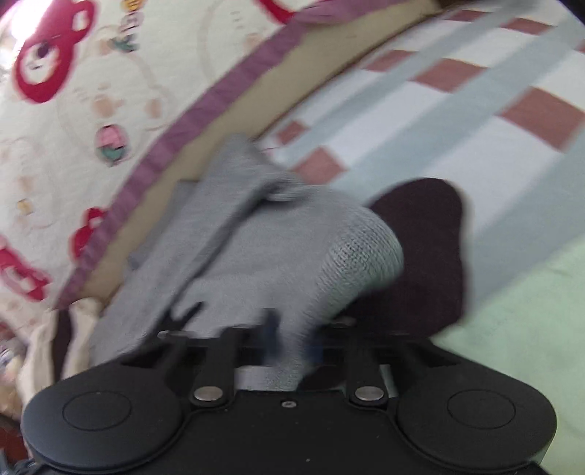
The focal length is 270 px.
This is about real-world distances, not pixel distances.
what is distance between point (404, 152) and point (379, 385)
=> Around 18.3cm.
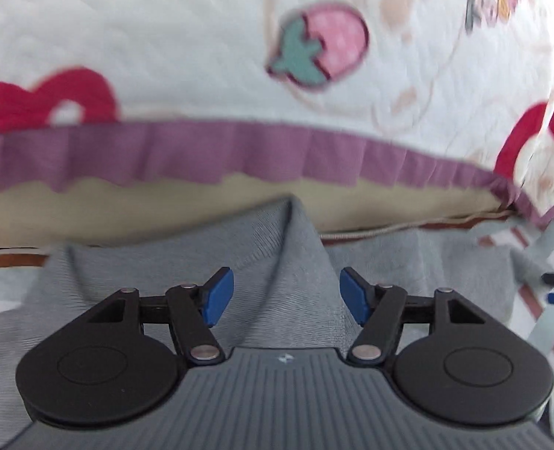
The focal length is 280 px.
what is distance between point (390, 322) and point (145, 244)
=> Around 19.2cm.
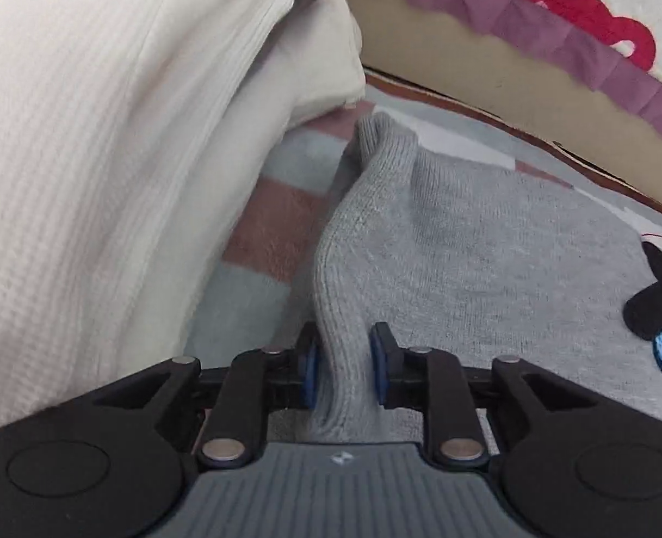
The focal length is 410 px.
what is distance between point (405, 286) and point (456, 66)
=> Around 25.6cm.
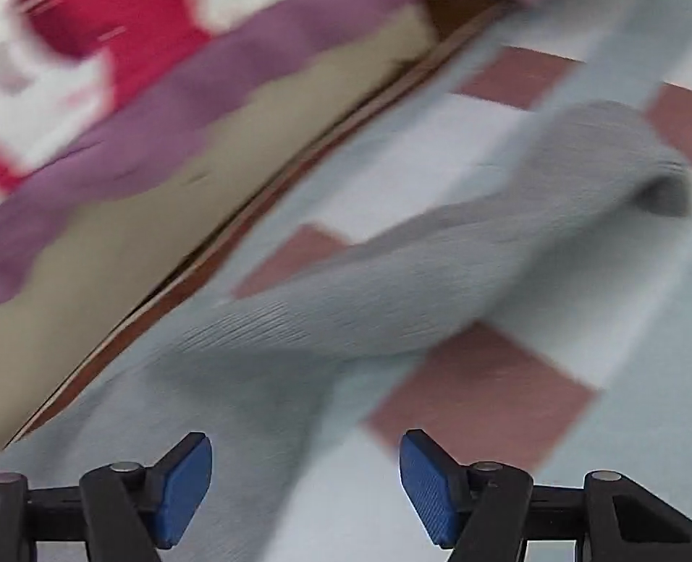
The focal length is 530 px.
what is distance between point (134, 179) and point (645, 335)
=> Around 23.0cm.
